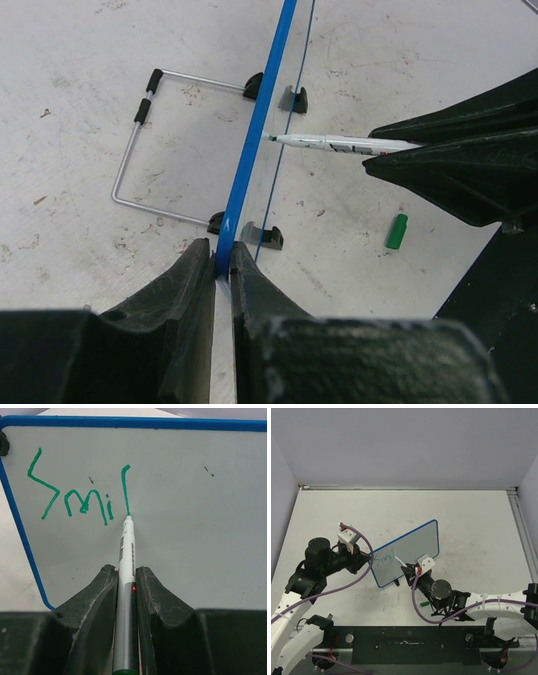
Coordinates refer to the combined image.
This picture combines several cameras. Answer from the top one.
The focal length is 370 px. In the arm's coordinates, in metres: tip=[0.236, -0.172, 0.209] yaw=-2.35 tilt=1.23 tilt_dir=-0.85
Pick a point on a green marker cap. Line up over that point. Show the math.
Green marker cap: pixel (397, 231)
Spot straight below the gripper: (220, 247)
Error right in the picture ~ 0.220 m
Error up in the picture ~ 0.071 m
Picture right, in the arm's axes = (cos(yaw), sin(yaw)) = (cos(-2.35), sin(-2.35)) = (-0.703, -0.711)
Picture up, in the arm's axes = (-sin(yaw), cos(yaw)) = (0.711, -0.703)
Move = error right * picture right + error up * picture up = 0.220 * (-0.703, -0.711) + 0.071 * (0.711, -0.703) = (-0.104, -0.206) m
New position = tip + move = (0.236, -0.172) + (-0.104, -0.206) = (0.132, -0.378) m
Distance to move = sqrt((-0.104)**2 + (-0.206)**2) = 0.231 m
Already lined up (within 0.02 m)? 0.231 >= 0.02, so no
